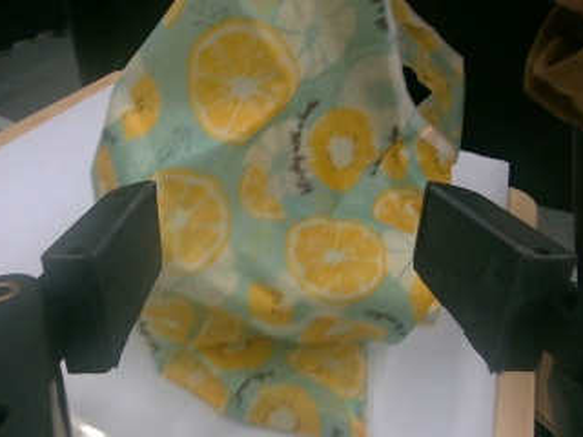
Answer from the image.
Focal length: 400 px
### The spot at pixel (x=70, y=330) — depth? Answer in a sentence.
Looking through the camera, the spot at pixel (x=70, y=330) is about 7.5 cm away.

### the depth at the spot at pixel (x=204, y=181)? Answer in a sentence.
Looking through the camera, the spot at pixel (x=204, y=181) is about 17.4 cm away.

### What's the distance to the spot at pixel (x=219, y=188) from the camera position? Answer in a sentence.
The camera's distance to the spot at pixel (x=219, y=188) comes out to 17.7 cm.

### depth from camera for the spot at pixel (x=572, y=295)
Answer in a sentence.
From where the picture was taken, the spot at pixel (x=572, y=295) is about 6.9 cm away.

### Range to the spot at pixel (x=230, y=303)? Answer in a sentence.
The distance between the lens and the spot at pixel (x=230, y=303) is 18.2 cm.

